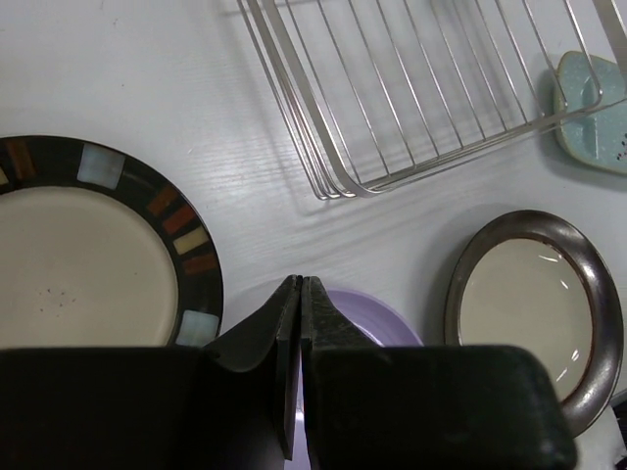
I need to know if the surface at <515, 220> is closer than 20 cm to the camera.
No

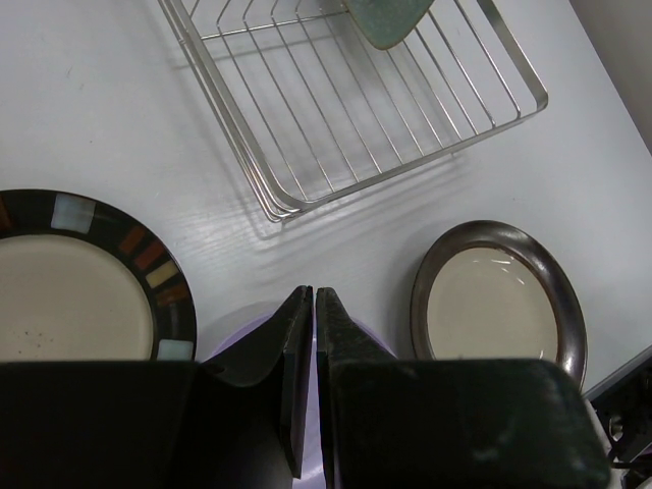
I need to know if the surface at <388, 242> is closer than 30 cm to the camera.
No

